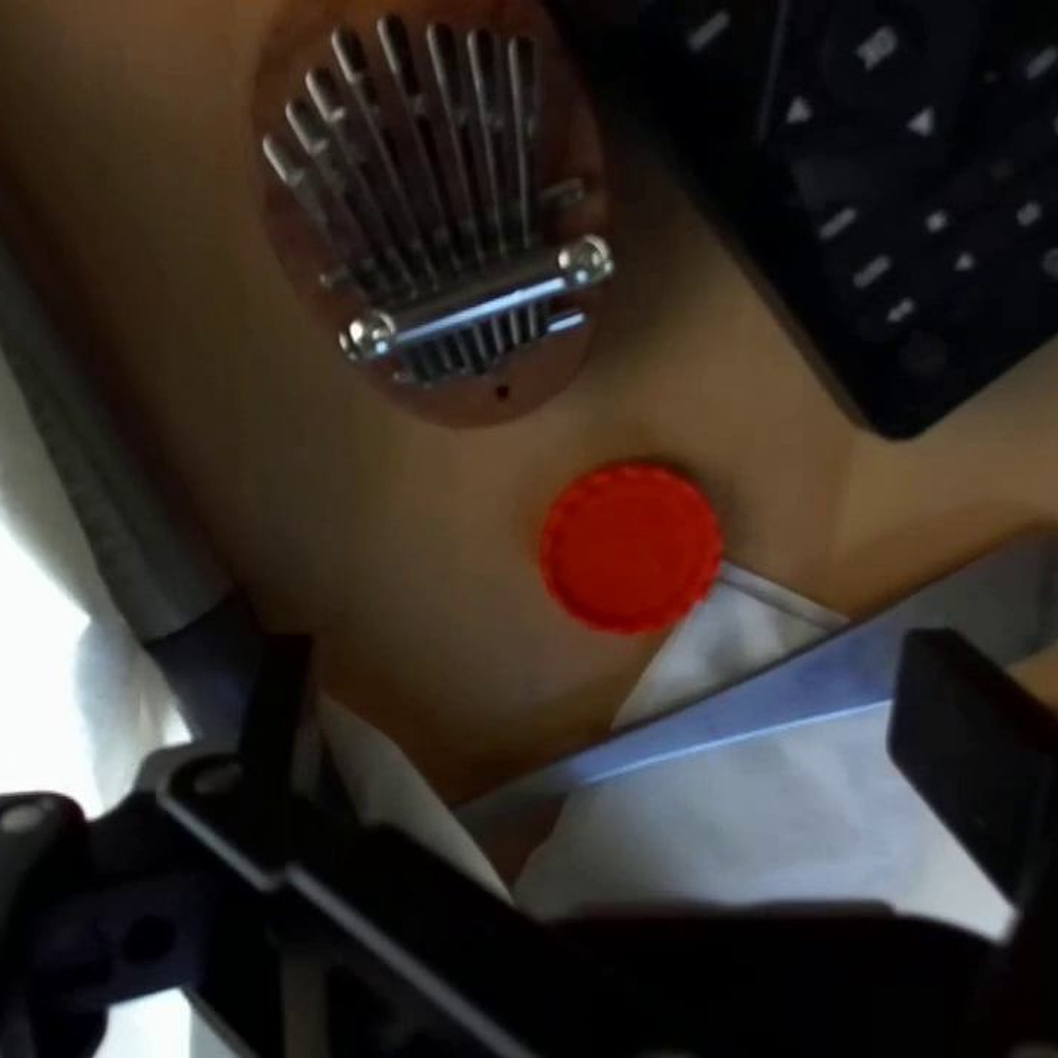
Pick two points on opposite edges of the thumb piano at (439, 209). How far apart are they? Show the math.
Actual span ≈ 4.9 cm
Edge pixels: (269, 237), (602, 183)
Apparent span = √((602 − 269)² + (237 − 183)²) = 337 px
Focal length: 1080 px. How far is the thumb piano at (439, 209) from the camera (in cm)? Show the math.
Depth = focal length × actual span / apparent span = 1080 × 4.9 / 337 = 15.7 cm
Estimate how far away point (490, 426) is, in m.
0.186
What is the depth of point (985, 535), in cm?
19.4
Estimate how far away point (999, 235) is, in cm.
15.4
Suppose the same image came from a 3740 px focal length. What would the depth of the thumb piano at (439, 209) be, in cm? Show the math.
Depth = focal length × actual span / apparent span = 3740 × 4.9 / 337 = 54.4 cm
